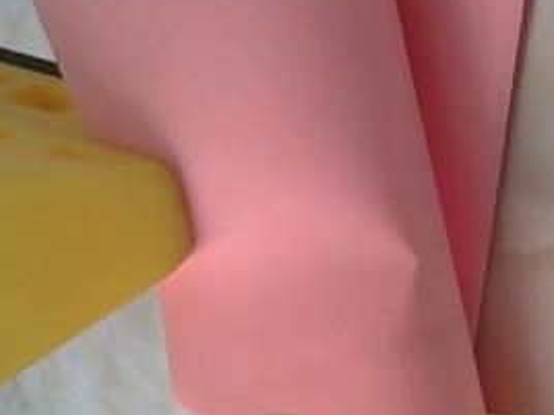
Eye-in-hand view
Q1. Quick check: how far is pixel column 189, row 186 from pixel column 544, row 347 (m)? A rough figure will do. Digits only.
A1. 0.06

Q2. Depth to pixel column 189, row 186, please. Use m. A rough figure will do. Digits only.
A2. 0.12

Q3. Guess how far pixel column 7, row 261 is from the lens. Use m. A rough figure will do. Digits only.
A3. 0.10

